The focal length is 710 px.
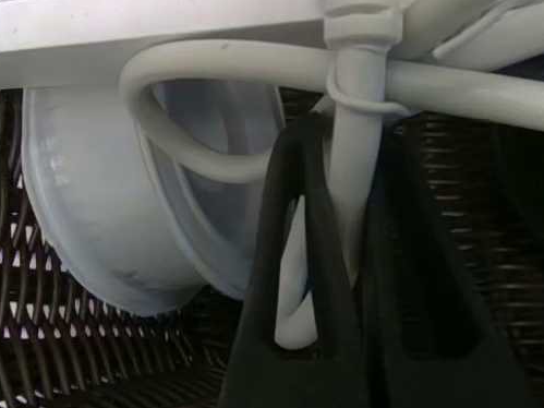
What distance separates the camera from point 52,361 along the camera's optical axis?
211mm

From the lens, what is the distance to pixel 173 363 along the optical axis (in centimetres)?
24.7

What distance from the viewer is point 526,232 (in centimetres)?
22.7

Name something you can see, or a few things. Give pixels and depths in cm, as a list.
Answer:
- dark basket [41, 380]: 20.4 cm

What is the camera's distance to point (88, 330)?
0.746 ft

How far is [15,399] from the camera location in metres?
0.20

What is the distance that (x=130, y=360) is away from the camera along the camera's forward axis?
0.23 m

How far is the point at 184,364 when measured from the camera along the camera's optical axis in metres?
0.25

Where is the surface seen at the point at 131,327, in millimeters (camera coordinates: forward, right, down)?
(241, -48, 41)

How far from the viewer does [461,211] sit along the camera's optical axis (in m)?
0.24

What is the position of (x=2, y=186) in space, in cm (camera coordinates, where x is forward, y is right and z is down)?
(21.1, -8.1, -0.6)
